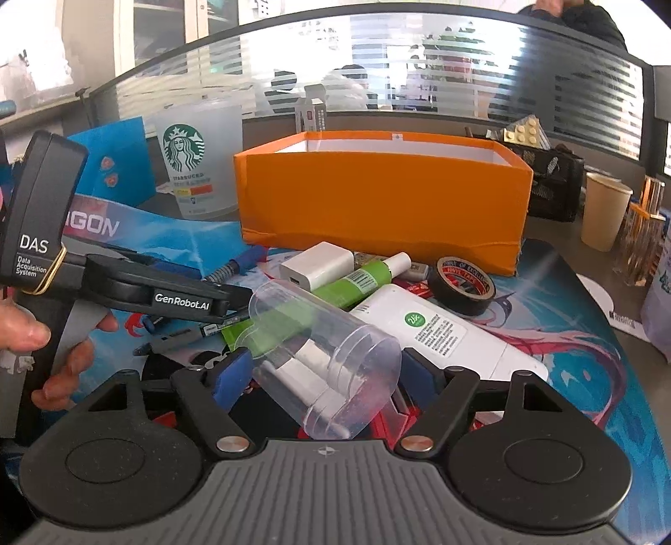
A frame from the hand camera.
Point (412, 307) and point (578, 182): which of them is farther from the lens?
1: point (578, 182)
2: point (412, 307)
1
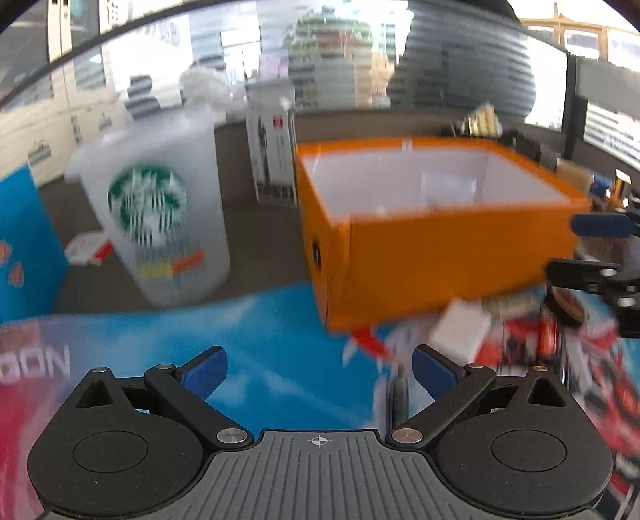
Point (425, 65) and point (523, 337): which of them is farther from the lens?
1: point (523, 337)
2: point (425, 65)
2
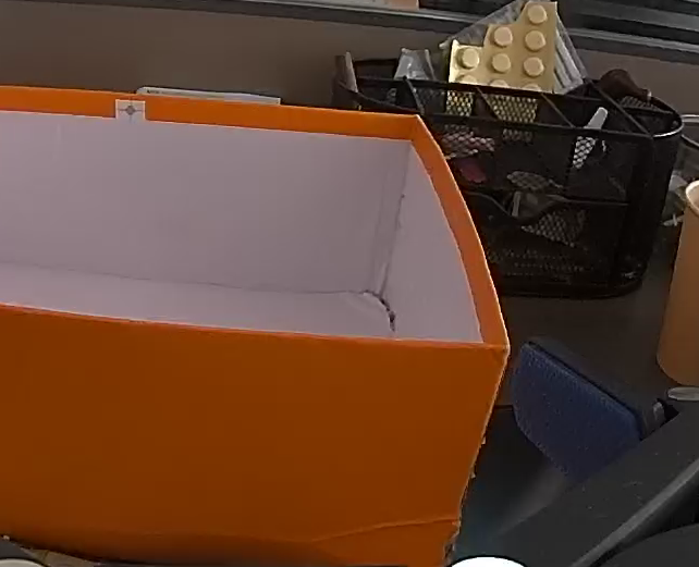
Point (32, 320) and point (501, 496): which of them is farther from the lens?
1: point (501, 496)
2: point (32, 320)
1
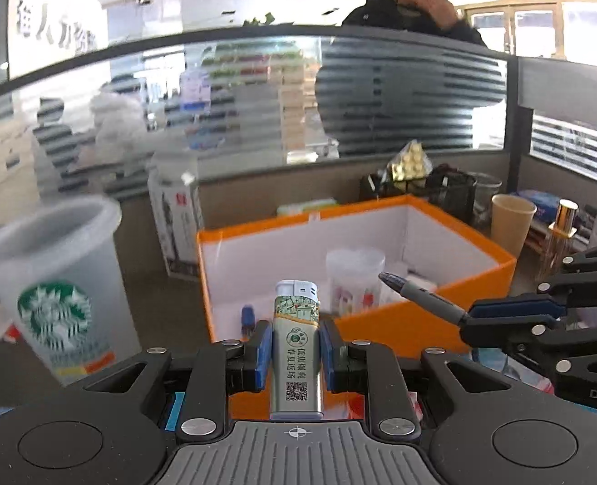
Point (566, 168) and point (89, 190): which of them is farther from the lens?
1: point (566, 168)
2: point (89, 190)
1
